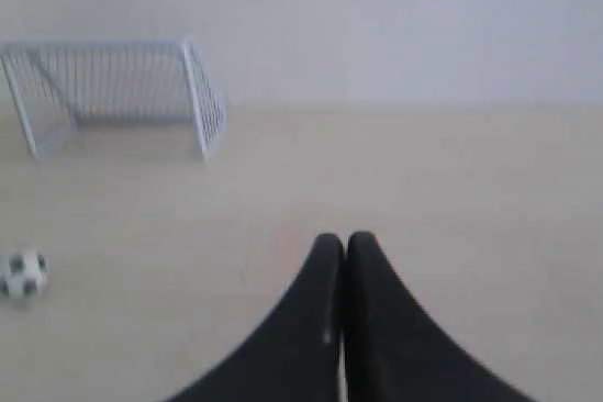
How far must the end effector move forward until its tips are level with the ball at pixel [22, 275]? approx. 26.2 cm
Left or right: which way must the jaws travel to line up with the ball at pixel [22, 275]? left
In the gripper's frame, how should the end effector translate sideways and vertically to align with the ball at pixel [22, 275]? left by 25.3 cm / down by 18.6 cm
